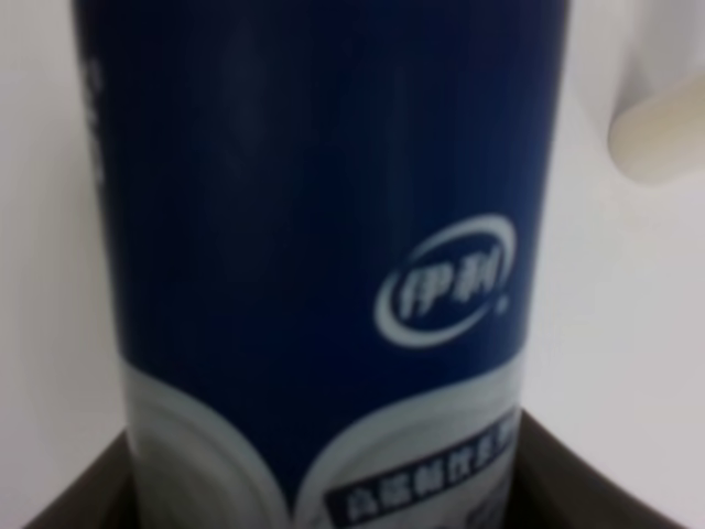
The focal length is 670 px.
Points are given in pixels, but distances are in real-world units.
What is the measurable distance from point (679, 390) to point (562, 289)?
8.7 cm

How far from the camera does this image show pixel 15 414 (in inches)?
11.20

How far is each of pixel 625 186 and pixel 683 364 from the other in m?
0.104

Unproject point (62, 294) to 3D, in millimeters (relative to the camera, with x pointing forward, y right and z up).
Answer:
(288, -125, -7)

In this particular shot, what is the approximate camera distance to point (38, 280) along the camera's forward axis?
11.16 inches

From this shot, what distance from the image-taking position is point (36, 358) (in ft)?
0.945

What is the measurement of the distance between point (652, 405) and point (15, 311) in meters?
0.319

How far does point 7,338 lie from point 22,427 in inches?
1.47

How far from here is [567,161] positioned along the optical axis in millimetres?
379

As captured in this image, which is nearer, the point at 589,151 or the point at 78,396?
the point at 78,396

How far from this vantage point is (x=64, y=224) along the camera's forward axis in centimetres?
27.9

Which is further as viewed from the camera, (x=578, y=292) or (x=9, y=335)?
(x=578, y=292)

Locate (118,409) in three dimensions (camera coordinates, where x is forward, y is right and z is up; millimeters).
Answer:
(293, -104, -56)

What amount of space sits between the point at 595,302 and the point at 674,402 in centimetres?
7.0

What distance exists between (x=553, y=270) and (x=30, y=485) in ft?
0.890

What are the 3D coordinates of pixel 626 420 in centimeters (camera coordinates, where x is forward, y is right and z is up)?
(36.4, 14.3, -7.6)

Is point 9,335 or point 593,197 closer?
point 9,335

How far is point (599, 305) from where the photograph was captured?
1.221ft

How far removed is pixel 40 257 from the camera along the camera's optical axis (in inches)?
11.00

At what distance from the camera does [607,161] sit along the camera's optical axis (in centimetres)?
38.6

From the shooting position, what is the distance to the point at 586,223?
1.238ft
